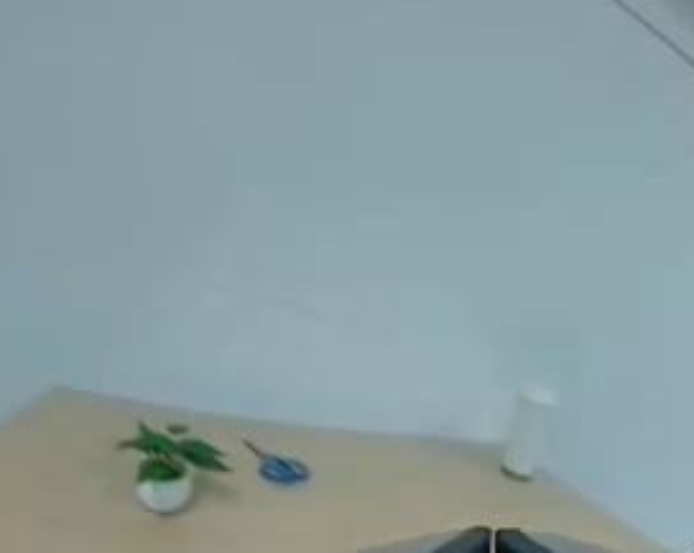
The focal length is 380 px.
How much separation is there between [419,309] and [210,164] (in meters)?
0.55

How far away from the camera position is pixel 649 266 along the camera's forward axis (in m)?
0.90

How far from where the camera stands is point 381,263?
0.86 meters

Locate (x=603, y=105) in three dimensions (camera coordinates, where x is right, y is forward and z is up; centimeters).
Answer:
(67.8, 90.7, 52.4)

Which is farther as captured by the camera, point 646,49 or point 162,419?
point 646,49

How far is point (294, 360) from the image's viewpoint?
0.85 meters

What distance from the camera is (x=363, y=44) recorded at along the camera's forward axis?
2.865 ft

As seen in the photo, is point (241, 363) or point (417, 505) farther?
point (241, 363)

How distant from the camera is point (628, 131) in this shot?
911 mm

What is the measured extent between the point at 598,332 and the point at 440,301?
0.47 m

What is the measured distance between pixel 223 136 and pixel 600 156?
940 mm

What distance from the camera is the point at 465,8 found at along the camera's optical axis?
88.9 centimetres

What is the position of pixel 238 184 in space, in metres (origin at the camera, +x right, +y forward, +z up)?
(-0.230, 0.855, 0.193)

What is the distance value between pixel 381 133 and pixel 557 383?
766mm

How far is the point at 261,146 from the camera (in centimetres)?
85.9

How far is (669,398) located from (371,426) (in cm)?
96.9

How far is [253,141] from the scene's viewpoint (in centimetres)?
85.8

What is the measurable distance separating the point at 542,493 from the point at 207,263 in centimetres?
82.4

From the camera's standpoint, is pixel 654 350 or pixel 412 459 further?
pixel 654 350

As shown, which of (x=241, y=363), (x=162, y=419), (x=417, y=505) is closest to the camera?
(x=417, y=505)

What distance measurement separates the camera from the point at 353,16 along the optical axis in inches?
34.32

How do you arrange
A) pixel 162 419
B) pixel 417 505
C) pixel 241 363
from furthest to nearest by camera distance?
pixel 241 363 → pixel 162 419 → pixel 417 505

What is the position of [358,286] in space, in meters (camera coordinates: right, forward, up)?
(0.024, 0.862, -0.022)
